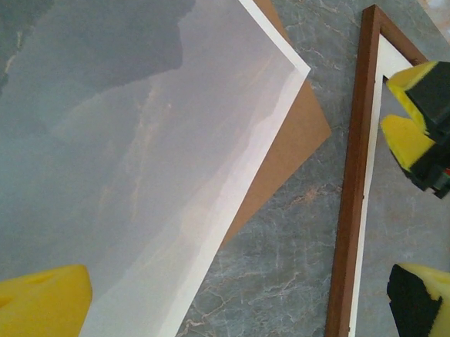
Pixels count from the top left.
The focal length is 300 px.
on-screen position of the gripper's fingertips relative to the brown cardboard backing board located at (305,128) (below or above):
Below.
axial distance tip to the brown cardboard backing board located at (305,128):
8 inches.
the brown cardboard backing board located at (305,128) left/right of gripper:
Right.
